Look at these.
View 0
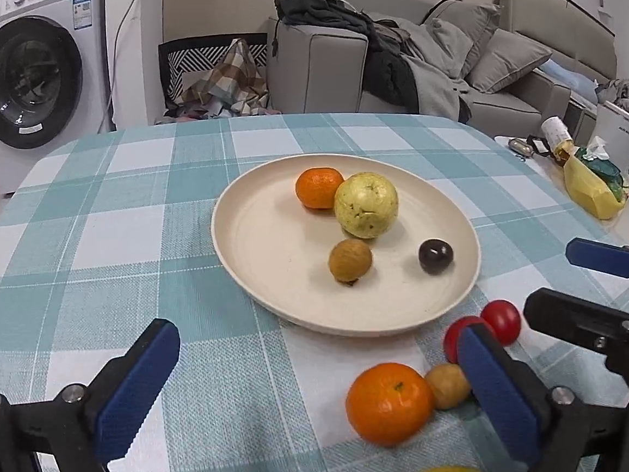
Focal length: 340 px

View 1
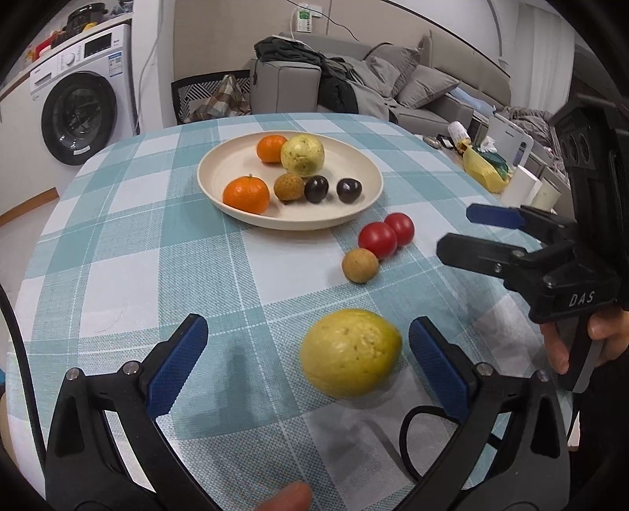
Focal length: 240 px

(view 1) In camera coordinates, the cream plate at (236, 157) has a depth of 27.9 cm.
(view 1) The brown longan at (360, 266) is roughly 2.6 cm across.
